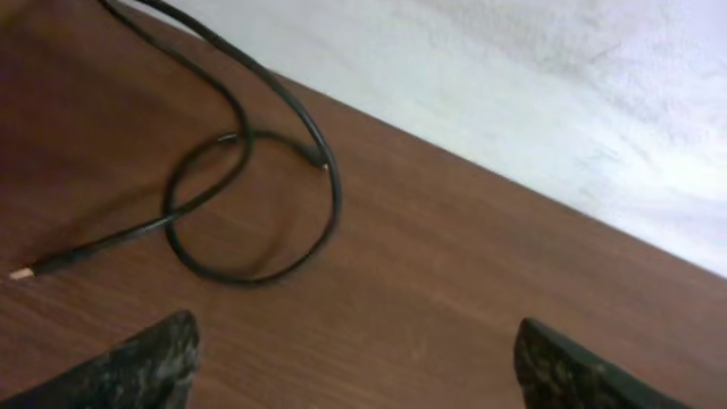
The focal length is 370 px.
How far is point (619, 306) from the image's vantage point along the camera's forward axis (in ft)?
1.097

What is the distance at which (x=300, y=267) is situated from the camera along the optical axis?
26.3 cm

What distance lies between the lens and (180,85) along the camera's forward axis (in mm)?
306

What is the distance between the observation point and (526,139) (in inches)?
12.63

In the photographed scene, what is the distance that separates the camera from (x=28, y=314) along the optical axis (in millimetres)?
211

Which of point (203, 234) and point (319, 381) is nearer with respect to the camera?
point (319, 381)

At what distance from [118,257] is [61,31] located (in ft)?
0.674

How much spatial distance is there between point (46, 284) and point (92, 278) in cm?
2.4

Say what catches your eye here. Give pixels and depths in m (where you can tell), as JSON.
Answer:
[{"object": "white wall", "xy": [545, 92], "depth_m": 0.279}, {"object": "thin black looped cord", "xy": [245, 194]}]

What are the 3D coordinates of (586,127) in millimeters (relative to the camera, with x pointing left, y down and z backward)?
(-178, -62, -294)

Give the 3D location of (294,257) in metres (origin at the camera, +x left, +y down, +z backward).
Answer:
(0.051, 0.038, -0.270)

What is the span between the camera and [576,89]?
270 millimetres

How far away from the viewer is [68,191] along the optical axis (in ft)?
0.805

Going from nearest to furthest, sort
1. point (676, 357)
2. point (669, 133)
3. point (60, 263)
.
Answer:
point (60, 263) < point (669, 133) < point (676, 357)

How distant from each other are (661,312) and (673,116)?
0.194m

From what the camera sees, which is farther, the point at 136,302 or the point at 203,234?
the point at 203,234

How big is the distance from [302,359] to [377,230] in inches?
4.41

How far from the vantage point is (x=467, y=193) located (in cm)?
34.2
